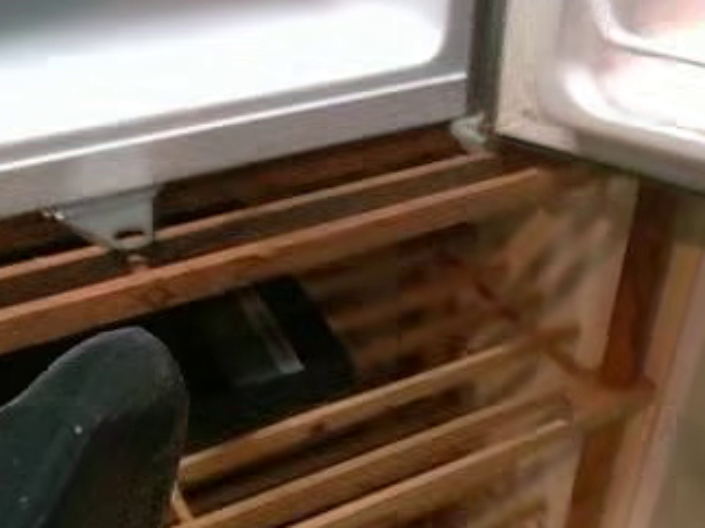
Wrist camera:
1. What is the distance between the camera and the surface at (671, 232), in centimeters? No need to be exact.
53 centimeters.
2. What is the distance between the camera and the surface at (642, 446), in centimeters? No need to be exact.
63 centimeters.
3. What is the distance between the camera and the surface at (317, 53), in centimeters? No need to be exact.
46 centimeters.
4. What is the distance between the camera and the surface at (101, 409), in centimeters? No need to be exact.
8 centimeters.
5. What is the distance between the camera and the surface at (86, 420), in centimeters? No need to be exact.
7 centimeters.
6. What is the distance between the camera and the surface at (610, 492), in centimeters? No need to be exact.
67 centimeters.
